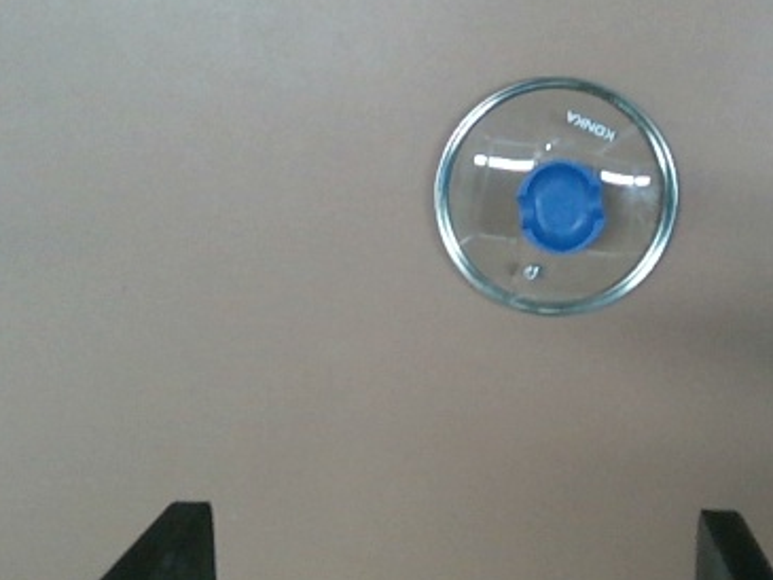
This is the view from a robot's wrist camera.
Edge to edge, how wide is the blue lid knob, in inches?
around 2.1 inches
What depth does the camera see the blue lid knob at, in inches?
around 21.0 inches
